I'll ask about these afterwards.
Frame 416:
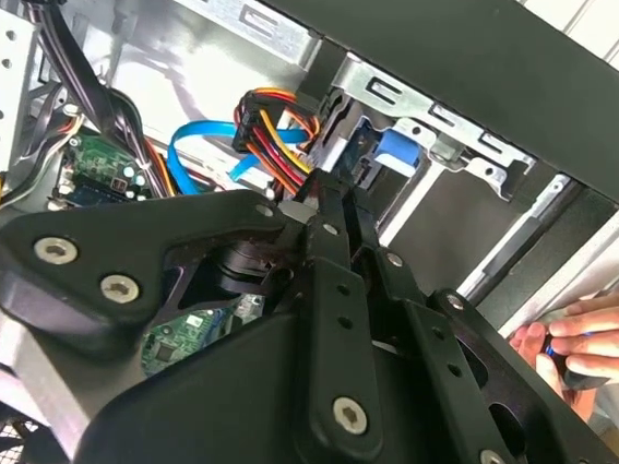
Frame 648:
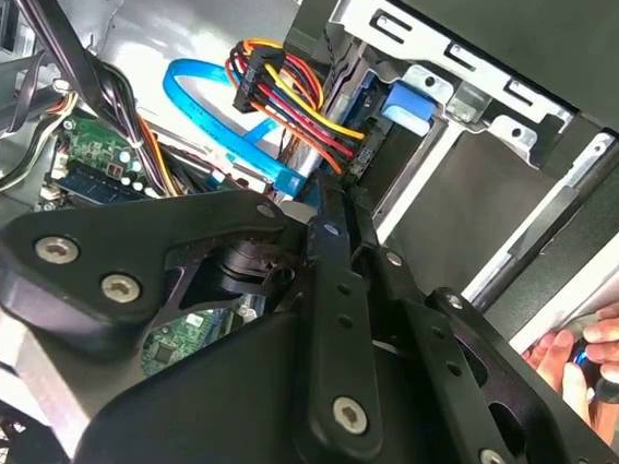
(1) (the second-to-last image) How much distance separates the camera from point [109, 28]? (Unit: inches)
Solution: Measured from the camera, point [109, 28] is 9.2 in away.
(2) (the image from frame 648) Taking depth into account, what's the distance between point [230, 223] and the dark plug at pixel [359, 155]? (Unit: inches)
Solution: Measured point to point, point [230, 223] and the dark plug at pixel [359, 155] are 2.7 in apart.
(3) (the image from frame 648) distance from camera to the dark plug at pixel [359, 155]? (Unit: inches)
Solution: The camera is separated from the dark plug at pixel [359, 155] by 6.0 in.
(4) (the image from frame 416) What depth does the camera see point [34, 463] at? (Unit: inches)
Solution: The z-distance from the camera to point [34, 463] is 13.1 in.
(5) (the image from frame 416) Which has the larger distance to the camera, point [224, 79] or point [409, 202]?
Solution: Measured from the camera, the farther of point [224, 79] and point [409, 202] is point [224, 79].
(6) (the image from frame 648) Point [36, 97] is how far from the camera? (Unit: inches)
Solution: The camera depth at point [36, 97] is 9.7 in.
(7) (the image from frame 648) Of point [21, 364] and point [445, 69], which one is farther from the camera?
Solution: Of point [445, 69] and point [21, 364], the one farther from the camera is point [445, 69].
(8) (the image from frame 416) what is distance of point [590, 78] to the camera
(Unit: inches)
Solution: Along the camera's viewing axis, point [590, 78] is 5.6 in out.
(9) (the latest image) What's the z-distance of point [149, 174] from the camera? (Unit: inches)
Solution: Seen from the camera, point [149, 174] lies at a depth of 10.1 in.
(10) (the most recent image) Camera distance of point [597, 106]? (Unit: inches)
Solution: Point [597, 106] has a depth from the camera of 5.1 in.
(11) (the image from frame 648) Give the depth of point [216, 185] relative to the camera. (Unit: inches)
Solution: From the lens, point [216, 185] is about 10.7 in away.
